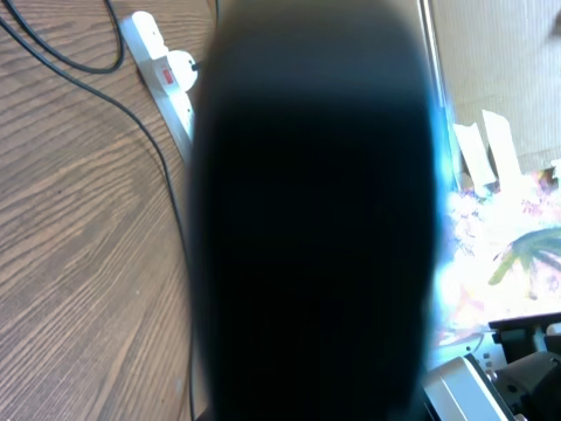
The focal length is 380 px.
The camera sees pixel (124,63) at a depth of 47.3 cm.
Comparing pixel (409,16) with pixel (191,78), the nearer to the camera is pixel (191,78).
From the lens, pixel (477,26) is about 77.6 cm away.
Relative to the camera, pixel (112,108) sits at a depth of 43.0 cm.
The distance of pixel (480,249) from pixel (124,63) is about 99.2 cm.
